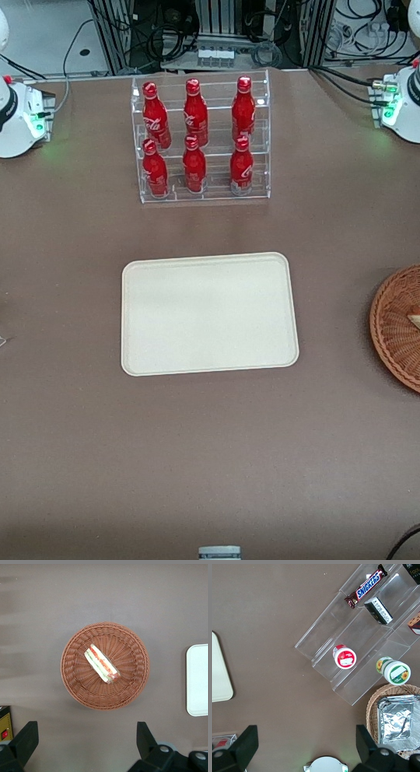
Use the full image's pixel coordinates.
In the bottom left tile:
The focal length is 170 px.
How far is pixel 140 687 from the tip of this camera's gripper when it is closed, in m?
0.423

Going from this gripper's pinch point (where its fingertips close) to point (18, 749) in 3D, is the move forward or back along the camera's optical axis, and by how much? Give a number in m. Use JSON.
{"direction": "back", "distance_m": 0.051}

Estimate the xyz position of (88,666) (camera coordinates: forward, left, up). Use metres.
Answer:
(0.596, 0.055, 0.004)

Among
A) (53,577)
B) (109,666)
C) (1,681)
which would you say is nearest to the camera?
(109,666)

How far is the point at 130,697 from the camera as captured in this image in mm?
573

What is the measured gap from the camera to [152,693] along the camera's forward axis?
2.044 feet

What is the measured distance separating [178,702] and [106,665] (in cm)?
33.1

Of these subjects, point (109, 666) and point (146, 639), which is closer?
point (109, 666)

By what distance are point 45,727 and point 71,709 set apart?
4.94 inches

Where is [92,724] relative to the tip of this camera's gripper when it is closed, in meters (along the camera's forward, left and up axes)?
(0.473, 0.028, -0.163)

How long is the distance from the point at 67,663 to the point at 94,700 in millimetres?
159

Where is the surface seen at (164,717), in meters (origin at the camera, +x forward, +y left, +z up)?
(0.635, -0.228, -0.186)

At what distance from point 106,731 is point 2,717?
37.5cm

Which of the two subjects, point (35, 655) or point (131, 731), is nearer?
point (35, 655)

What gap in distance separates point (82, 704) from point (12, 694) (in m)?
0.272

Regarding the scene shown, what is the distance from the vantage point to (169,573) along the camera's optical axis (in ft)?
1.879

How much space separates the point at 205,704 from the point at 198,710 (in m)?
0.034

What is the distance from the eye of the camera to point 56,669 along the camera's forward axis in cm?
60.9

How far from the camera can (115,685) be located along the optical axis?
0.604 metres

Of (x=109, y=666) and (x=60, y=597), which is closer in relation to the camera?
(x=109, y=666)

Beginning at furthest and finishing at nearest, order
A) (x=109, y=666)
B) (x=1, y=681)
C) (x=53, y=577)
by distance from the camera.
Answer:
(x=1, y=681) → (x=53, y=577) → (x=109, y=666)

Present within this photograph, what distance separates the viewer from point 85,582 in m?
0.573

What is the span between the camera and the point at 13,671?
60.8 centimetres

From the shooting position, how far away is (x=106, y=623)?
1.748 ft

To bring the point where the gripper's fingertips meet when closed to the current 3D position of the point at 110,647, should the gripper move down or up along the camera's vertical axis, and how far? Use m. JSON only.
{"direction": "up", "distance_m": 0.126}

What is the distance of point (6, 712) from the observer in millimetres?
596

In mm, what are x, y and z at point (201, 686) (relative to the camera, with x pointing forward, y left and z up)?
(620, -358, -68)
